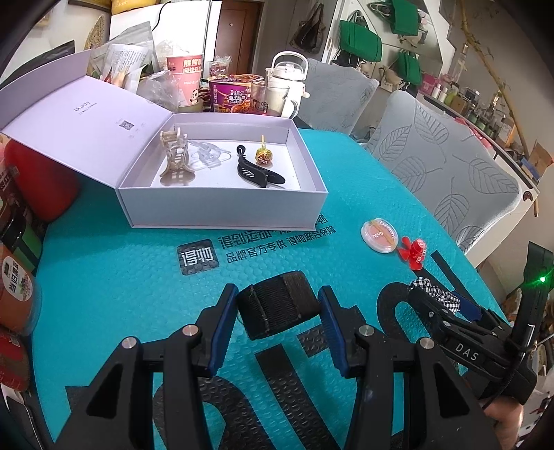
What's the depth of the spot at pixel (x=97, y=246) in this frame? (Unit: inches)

7.2

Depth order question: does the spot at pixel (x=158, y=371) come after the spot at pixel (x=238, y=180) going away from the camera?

no

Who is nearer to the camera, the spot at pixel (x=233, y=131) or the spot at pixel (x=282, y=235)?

spot at pixel (x=282, y=235)

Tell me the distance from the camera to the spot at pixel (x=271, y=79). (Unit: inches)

17.7

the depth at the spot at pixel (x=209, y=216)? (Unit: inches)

8.5

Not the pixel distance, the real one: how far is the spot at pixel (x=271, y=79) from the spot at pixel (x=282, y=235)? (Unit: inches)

18.0

